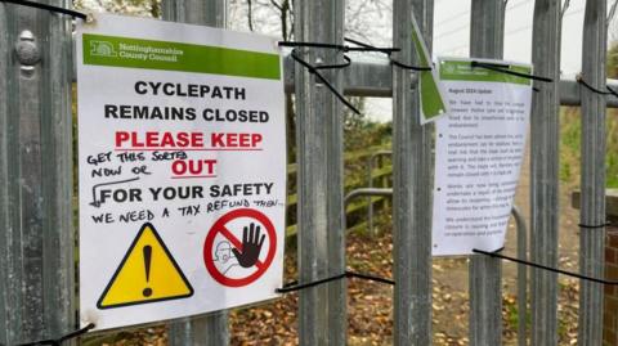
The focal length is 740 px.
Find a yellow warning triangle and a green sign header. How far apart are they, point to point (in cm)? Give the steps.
Yellow warning triangle: pixel (146, 274), depth ≈ 101.9 cm
Green sign header: pixel (179, 57), depth ≈ 102.4 cm
Gap in the image plane ≈ 30.3 cm
Depth gap = 102.4 - 101.9 = 0.5 cm
Straight-line distance = √(gap in the image plane² + depth gap²) = √(30.3² + 0.5²) = 30.3 cm
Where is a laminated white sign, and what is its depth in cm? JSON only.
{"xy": [178, 170], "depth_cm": 102.7}
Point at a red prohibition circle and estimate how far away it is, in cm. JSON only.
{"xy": [220, 229], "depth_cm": 106.7}
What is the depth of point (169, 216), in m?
1.03
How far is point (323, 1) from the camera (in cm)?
113.3
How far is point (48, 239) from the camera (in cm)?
98.4
